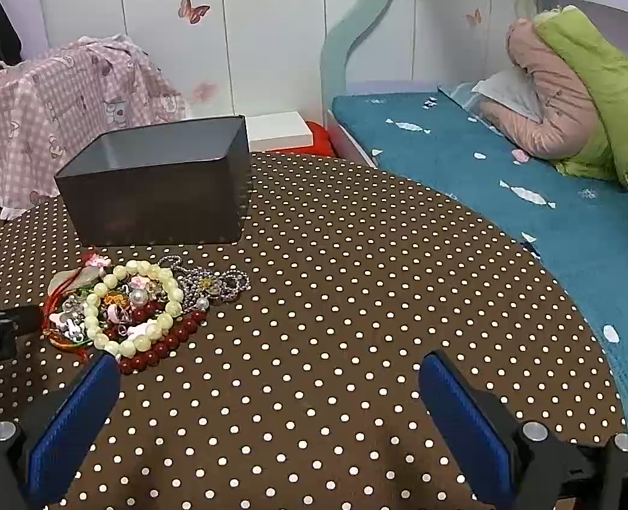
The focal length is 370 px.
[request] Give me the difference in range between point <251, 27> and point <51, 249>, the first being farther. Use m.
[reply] How much farther point <251, 27> is than point <51, 249> from the camera: 0.969 m.
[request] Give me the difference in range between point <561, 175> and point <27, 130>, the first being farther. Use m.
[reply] How much farther point <561, 175> is than point <27, 130> from the camera: 0.376 m.
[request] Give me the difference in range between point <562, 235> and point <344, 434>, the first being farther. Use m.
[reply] How much farther point <562, 235> is than point <344, 434> from the camera: 0.581 m.
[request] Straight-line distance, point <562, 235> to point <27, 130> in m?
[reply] Point <562, 235> and point <27, 130> are 1.234 m apart.
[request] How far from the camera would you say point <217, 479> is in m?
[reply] Point <217, 479> sits 0.136 m from the camera.
